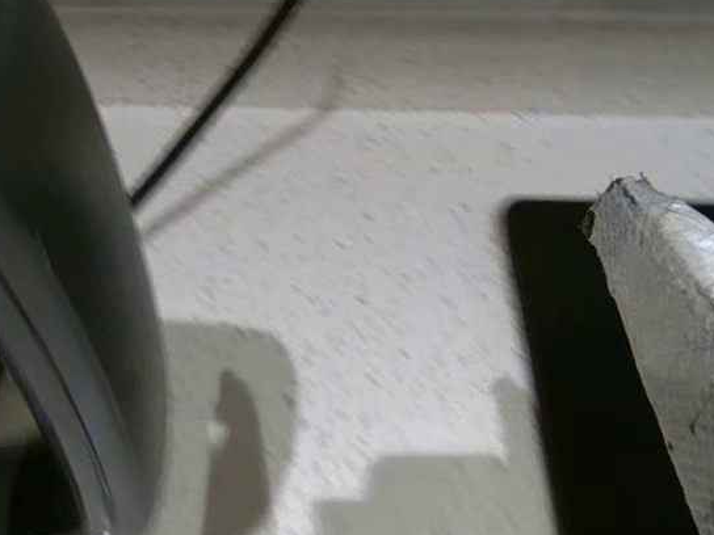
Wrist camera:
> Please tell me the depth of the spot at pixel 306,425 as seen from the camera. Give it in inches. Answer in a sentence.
The spot at pixel 306,425 sits about 11.8 in away.
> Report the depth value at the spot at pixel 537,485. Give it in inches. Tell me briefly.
11.8 in, roughly.
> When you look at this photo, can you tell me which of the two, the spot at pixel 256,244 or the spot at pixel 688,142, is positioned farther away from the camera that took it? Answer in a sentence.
The spot at pixel 688,142 is deeper.
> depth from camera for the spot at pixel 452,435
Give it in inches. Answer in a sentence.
The camera is 12.0 in from the spot at pixel 452,435.
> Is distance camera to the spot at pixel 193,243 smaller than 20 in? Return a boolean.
true
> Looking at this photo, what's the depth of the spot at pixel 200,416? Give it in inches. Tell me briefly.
11.7 in or so.
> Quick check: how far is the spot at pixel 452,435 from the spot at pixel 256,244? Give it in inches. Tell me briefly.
approx 4.2 in
